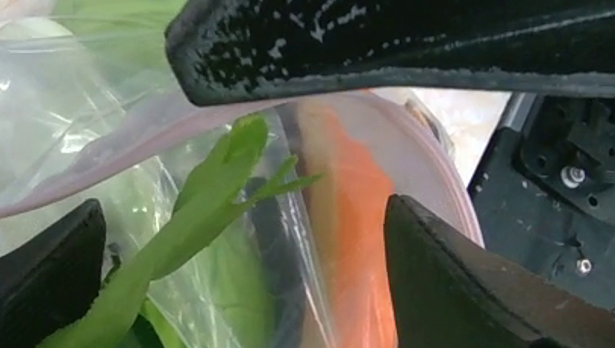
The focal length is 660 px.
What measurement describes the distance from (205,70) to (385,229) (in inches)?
2.99

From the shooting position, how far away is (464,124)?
0.404 m

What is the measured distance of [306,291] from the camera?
0.698ft

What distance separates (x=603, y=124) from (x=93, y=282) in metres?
0.381

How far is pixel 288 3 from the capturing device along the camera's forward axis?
2.93 inches

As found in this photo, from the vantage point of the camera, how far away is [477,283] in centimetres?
9.8

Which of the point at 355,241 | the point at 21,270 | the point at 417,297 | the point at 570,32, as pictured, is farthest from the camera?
the point at 355,241

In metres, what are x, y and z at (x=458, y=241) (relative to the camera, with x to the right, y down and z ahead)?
(0.026, 0.012, 0.119)

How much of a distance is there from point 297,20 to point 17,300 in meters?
0.054

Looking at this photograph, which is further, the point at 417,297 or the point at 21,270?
the point at 417,297

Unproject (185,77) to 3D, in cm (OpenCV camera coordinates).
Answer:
(-1.6, -1.3, 8.4)

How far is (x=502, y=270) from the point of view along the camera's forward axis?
0.106 meters

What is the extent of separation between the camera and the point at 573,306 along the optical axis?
0.299 ft

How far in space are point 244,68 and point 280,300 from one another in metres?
0.143

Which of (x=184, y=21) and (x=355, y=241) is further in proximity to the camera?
(x=355, y=241)

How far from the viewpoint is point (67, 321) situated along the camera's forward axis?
0.112 m

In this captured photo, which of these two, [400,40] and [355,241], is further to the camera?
[355,241]

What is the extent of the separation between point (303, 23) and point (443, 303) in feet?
0.177

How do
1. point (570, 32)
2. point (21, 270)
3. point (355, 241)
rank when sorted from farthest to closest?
point (355, 241) > point (21, 270) > point (570, 32)

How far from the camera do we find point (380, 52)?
0.080 metres

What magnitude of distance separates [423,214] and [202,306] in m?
0.096

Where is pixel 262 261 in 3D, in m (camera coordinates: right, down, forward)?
(-0.015, 0.028, 0.216)

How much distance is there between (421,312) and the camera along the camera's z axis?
0.120 metres
